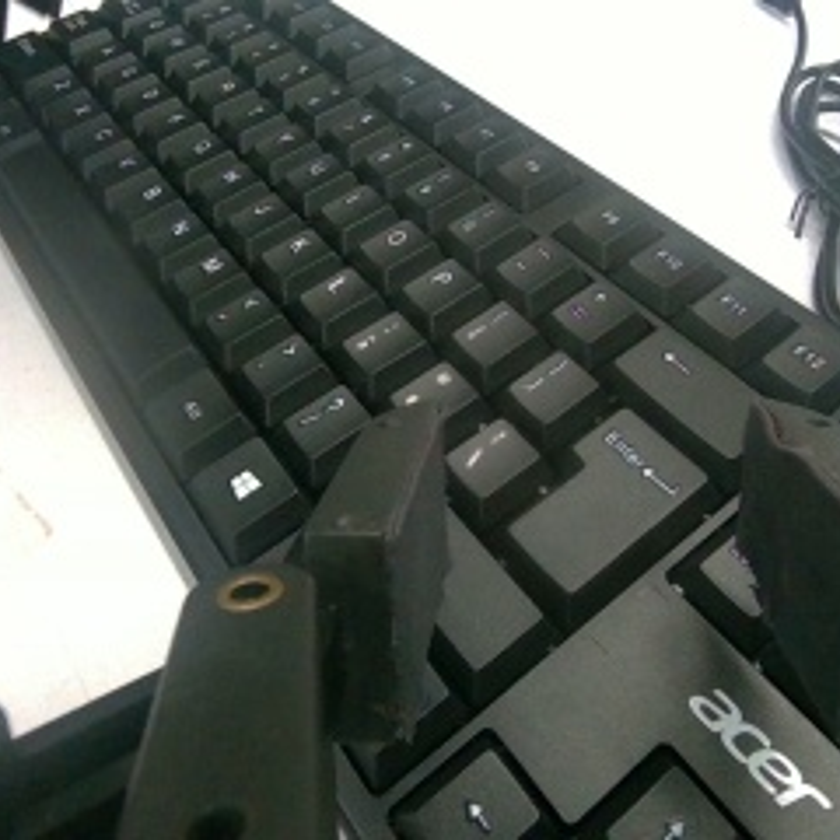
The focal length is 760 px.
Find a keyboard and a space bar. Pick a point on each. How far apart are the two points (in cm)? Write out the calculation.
Keyboard: pixel (313, 246), depth ≈ 17.9 cm
Space bar: pixel (148, 351), depth ≈ 16.6 cm
Gap across the image ≈ 4.1 cm
Depth gap = 17.9 − 16.6 = 1.3 cm
Total distance = √(gap across the image² + depth gap²) = √(4.1² + 1.3²) = 4.3 cm
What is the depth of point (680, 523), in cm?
13.2
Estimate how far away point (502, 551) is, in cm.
13.4
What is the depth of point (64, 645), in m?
0.145
